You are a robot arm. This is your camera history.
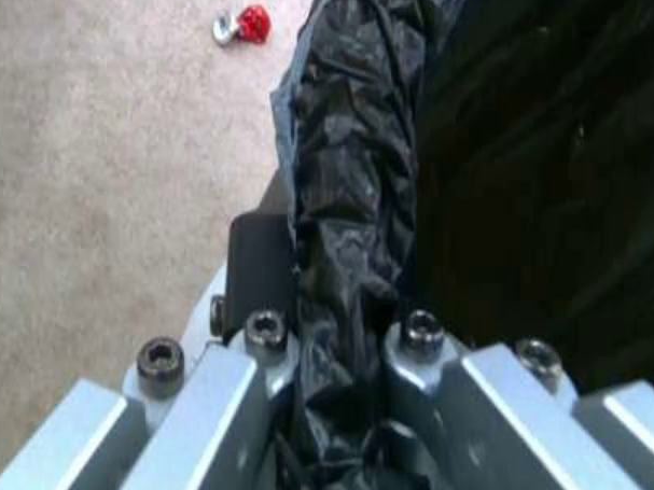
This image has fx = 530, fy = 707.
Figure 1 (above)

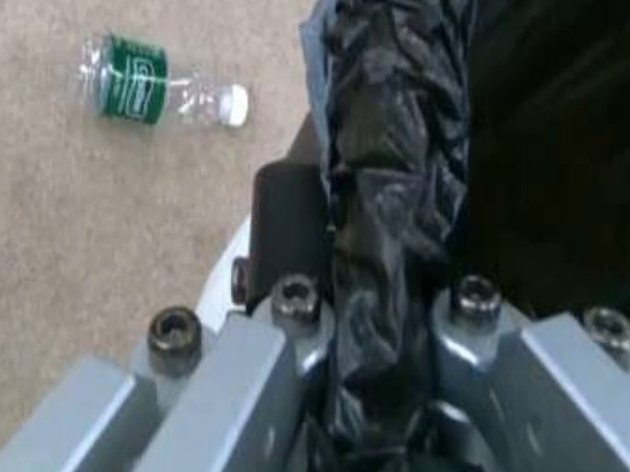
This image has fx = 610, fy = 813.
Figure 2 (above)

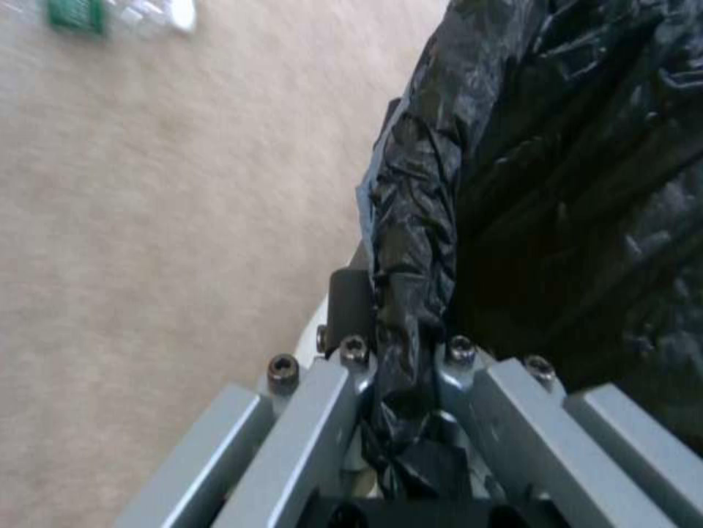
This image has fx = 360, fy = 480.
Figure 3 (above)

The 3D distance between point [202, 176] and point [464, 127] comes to 0.365 m.
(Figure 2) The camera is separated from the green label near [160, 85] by 0.546 m.
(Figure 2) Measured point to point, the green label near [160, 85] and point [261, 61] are 0.174 m apart.
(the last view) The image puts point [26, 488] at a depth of 0.278 m.
